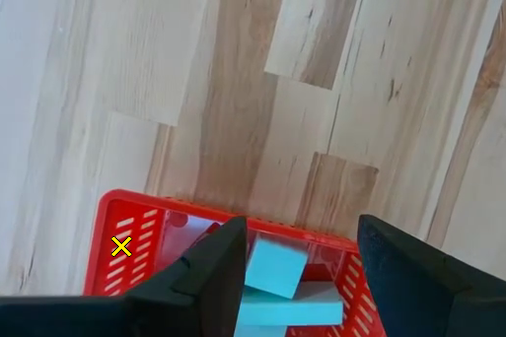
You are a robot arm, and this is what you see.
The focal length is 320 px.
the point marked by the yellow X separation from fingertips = 11 cm
